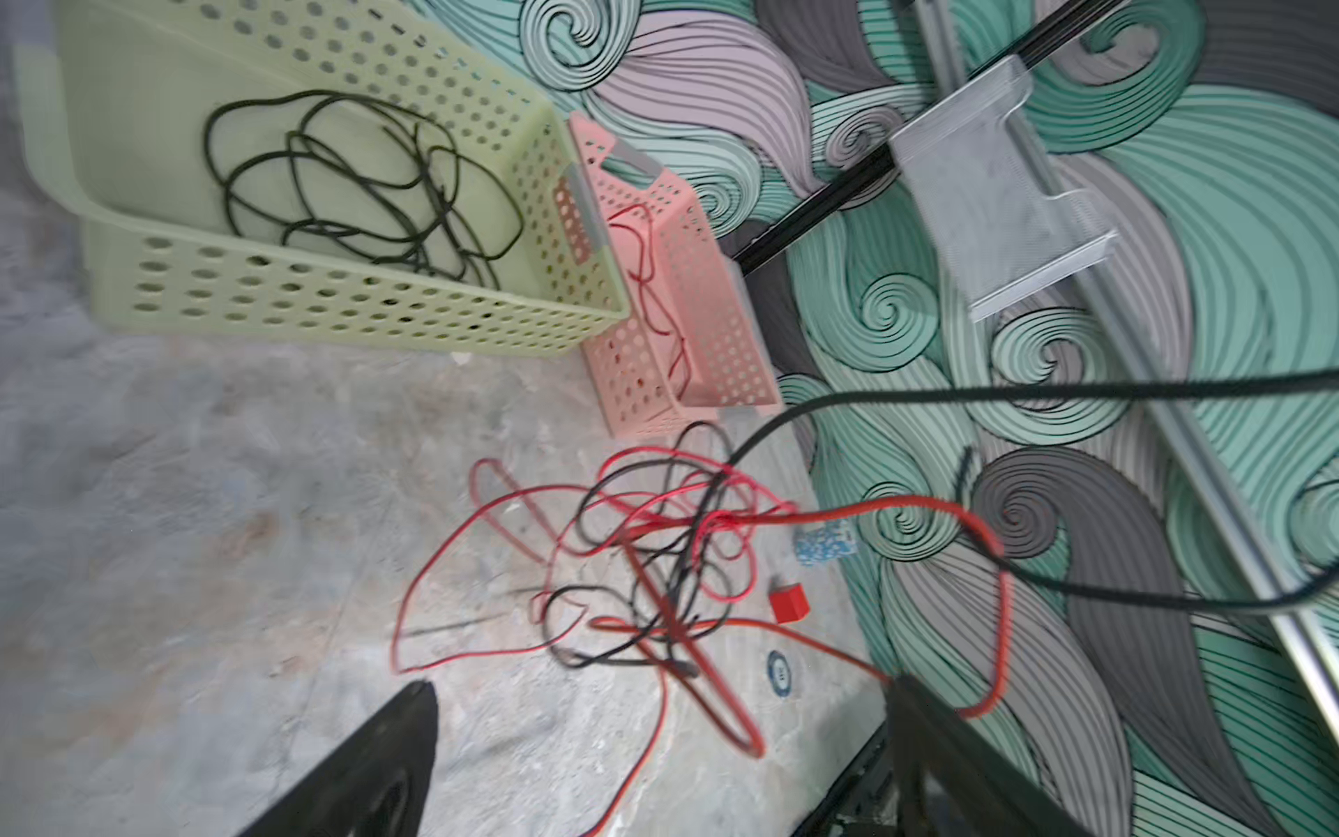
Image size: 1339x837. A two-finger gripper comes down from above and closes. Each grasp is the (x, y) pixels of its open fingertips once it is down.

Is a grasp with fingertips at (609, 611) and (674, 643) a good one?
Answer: No

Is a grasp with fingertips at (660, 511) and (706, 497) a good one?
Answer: No

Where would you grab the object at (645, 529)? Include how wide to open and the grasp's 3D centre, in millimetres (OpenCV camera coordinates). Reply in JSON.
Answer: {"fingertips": [[659, 476], [710, 529]], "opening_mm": 61, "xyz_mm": [20, 55, 361]}

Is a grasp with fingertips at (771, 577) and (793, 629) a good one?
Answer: Yes

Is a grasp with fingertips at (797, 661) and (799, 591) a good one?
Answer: No

